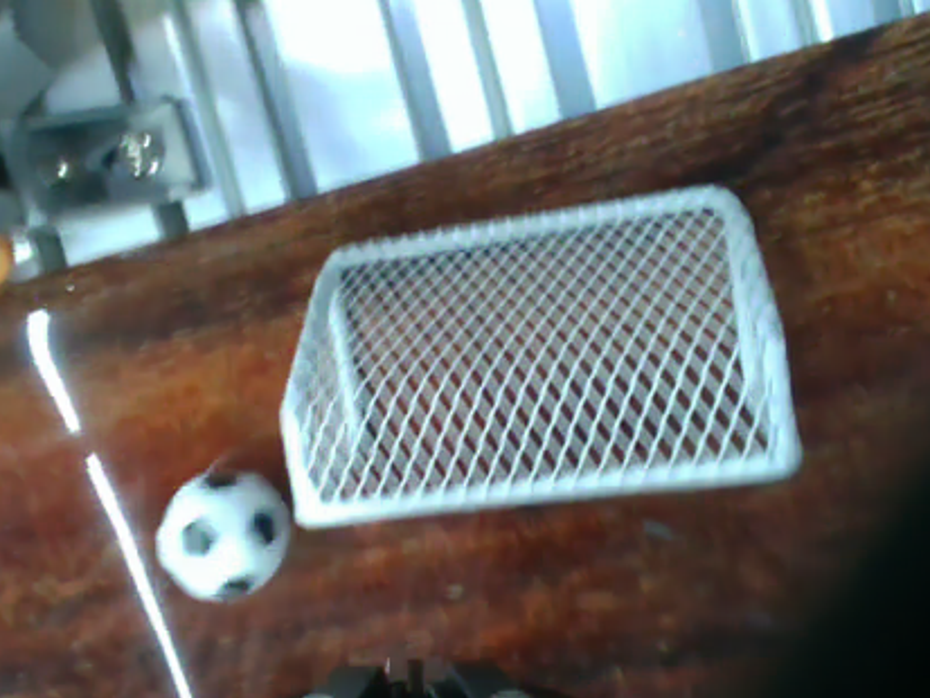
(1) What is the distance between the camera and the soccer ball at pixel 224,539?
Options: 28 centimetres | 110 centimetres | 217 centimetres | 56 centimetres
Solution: 28 centimetres
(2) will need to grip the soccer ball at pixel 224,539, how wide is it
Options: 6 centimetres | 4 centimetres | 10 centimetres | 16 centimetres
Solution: 4 centimetres
